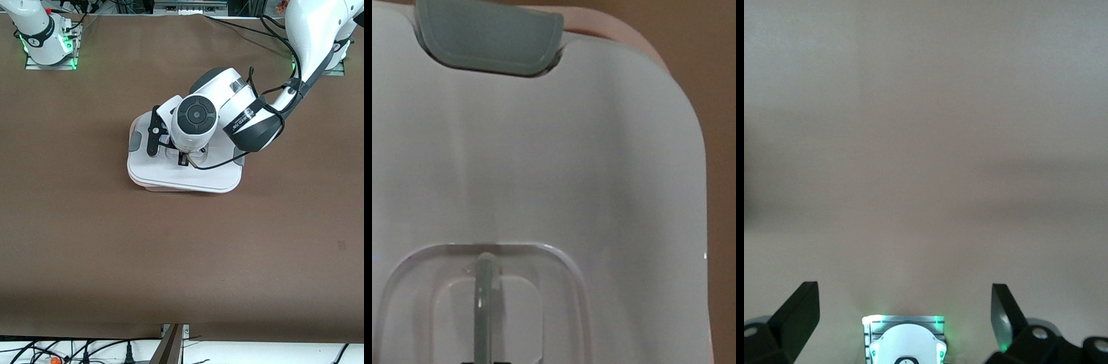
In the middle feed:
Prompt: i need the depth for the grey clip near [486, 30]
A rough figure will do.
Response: 19 cm.

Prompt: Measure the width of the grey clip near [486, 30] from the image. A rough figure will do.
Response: 3 cm.

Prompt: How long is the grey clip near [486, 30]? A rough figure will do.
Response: 7 cm.

